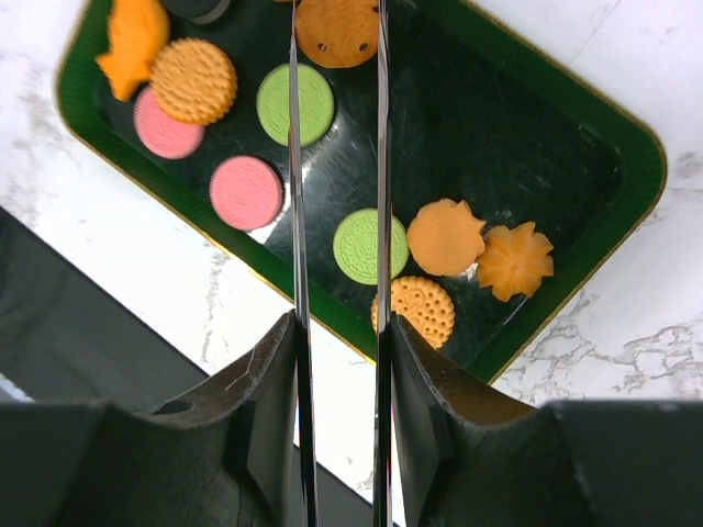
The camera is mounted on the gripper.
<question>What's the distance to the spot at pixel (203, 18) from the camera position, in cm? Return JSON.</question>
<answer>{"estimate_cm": 24.1}</answer>
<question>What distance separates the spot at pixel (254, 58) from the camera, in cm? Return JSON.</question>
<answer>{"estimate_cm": 24.7}</answer>
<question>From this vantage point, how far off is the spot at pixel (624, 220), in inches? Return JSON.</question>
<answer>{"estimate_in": 8.5}</answer>
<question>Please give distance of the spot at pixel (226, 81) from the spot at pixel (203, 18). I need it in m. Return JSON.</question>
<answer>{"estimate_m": 0.038}</answer>
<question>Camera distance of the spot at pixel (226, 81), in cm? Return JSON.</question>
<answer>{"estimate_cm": 24.3}</answer>
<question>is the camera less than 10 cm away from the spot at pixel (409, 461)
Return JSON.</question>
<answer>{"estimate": true}</answer>
